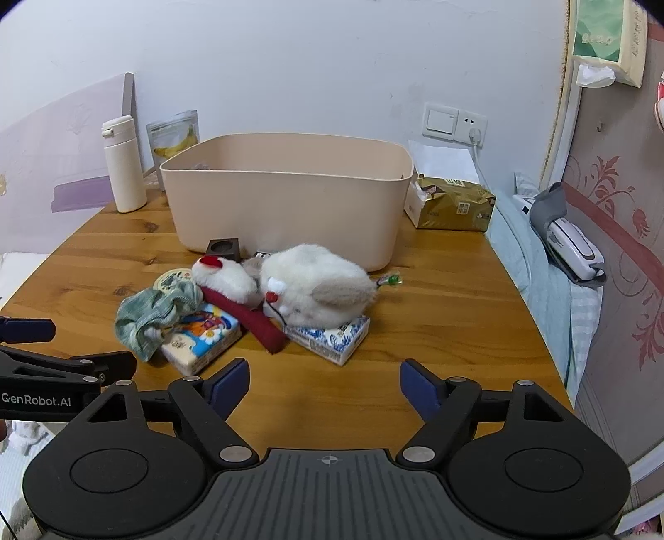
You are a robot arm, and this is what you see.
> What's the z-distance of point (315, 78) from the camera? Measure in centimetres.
60.9 centimetres
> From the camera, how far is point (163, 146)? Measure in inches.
19.9 inches
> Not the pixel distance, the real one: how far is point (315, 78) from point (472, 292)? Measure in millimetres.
609 millimetres
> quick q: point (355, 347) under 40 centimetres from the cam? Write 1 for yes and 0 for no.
1
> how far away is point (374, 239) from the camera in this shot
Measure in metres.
0.313 metres
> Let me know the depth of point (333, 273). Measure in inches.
9.0 inches
